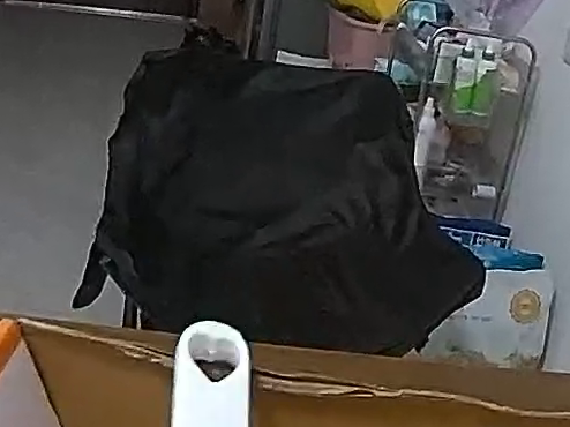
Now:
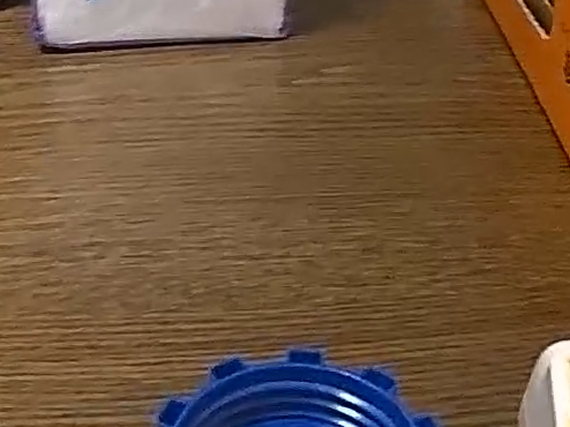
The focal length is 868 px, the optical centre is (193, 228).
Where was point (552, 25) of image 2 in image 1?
out of view
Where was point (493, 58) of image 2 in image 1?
out of view
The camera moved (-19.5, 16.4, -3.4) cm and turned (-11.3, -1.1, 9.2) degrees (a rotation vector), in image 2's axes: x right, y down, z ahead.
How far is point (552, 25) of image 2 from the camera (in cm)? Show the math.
Same point in image 1: out of view, so can't triangulate
Estimated depth ≈ 27.0 cm
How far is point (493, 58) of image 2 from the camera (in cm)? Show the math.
Same point in image 1: out of view, so can't triangulate
Estimated depth ≈ 32.5 cm
